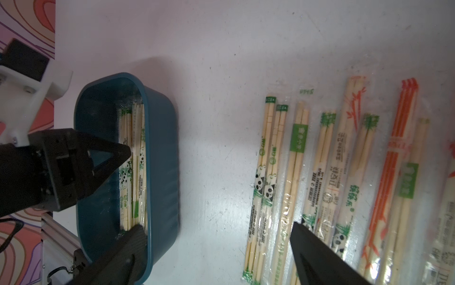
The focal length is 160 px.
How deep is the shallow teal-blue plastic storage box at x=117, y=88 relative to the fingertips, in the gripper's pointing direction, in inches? 6.9 in
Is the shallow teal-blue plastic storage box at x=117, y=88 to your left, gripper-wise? Yes
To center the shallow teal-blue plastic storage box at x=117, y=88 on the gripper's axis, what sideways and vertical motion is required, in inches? 6.0 in left; 2.0 in up
